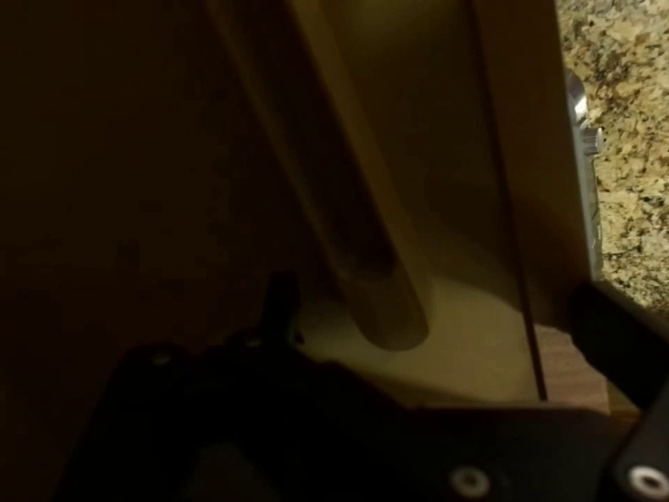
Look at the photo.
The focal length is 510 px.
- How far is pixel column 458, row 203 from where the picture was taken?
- 15.5cm
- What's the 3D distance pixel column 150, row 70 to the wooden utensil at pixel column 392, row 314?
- 11.1cm
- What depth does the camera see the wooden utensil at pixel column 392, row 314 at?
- 16.5cm
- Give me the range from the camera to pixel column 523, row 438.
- 8.8cm
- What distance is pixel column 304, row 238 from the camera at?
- 17.7cm
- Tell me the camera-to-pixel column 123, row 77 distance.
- 17.0cm
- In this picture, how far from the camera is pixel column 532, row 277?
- 15.8cm
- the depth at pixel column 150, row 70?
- 16.6cm
